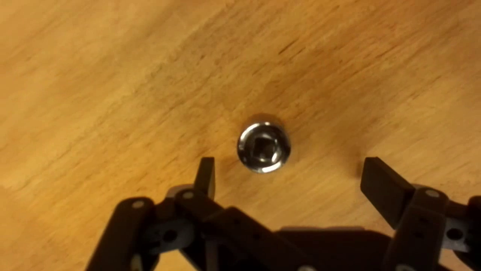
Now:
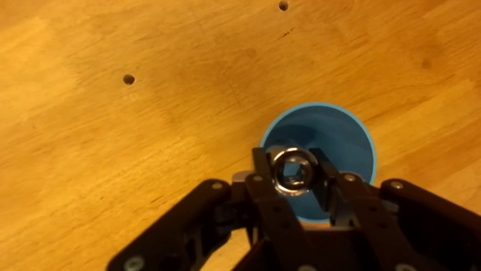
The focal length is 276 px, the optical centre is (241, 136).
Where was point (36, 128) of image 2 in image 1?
out of view
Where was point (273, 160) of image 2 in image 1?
moved
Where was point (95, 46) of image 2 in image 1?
out of view
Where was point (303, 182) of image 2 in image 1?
moved
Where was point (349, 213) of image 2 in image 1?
on the gripper
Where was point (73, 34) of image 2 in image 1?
out of view
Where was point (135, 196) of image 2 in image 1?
[253, 47]
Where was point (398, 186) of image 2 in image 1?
on the gripper
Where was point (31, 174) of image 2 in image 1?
[93, 34]
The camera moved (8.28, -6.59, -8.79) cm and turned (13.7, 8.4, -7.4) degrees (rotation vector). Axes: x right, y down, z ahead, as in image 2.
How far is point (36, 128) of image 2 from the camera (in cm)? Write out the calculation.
Same point in image 1: out of view, so can't triangulate
Depth ≈ 24.3 cm
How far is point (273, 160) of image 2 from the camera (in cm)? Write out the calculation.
Same point in image 1: it moved, so can't triangulate
Depth ≈ 15.9 cm
